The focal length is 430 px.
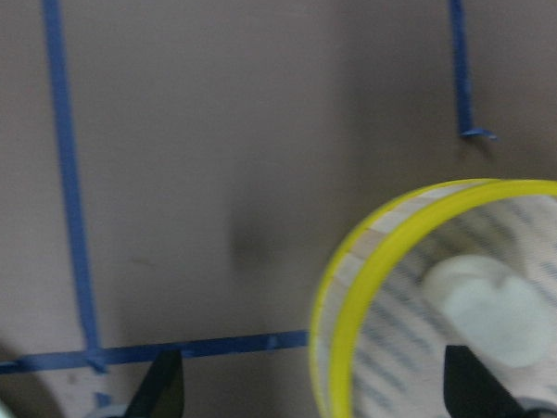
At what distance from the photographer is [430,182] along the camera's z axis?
276mm

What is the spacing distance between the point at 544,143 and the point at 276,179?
17.9 cm

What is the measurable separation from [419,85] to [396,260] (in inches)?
4.95

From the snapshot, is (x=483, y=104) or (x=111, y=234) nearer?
(x=111, y=234)

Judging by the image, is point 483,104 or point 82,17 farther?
point 483,104

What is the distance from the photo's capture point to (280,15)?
0.858ft

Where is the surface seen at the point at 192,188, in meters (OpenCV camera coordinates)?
(-0.052, -0.012, 0.260)

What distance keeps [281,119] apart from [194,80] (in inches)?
2.25

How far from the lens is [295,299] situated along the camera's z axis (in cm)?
26.8

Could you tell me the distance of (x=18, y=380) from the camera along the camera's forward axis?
25.3cm

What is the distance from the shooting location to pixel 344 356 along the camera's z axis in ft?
0.692

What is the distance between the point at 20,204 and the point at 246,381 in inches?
6.73

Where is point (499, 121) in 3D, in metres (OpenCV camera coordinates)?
(0.143, -0.057, 0.279)

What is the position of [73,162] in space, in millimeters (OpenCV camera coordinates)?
(-120, -27, 252)

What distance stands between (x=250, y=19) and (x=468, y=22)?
5.50 inches

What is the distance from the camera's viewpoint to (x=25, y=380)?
253mm

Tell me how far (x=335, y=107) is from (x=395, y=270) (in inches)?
4.13

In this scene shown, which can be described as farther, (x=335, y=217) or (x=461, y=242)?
(x=335, y=217)

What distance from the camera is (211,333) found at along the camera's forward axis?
0.264m

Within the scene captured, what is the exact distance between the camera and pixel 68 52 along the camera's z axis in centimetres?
24.9

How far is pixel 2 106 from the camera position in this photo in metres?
0.246
